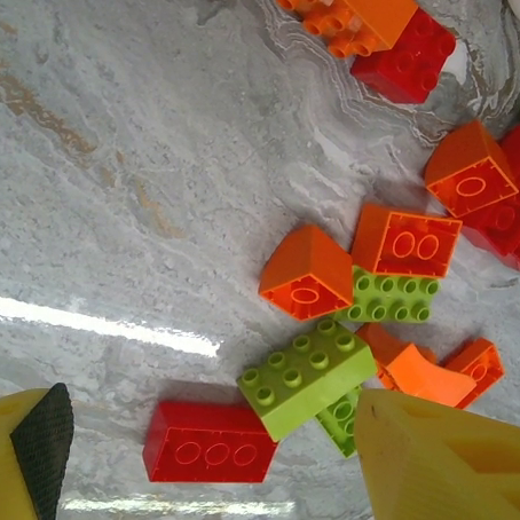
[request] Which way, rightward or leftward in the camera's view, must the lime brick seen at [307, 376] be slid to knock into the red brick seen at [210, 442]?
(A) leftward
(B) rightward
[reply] A
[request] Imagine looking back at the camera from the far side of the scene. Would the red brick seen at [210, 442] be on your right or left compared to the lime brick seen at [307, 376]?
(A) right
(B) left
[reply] A
